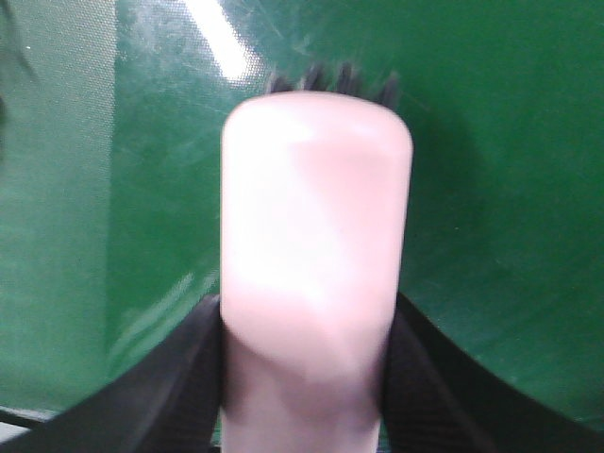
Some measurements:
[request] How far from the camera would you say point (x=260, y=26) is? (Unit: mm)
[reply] 192
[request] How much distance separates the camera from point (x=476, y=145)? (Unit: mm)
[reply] 198
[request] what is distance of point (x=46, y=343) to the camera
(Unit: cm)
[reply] 25.7
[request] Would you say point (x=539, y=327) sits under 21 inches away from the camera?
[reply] yes
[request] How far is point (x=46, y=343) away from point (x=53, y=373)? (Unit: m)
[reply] 0.020
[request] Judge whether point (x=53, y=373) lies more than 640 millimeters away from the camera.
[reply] no
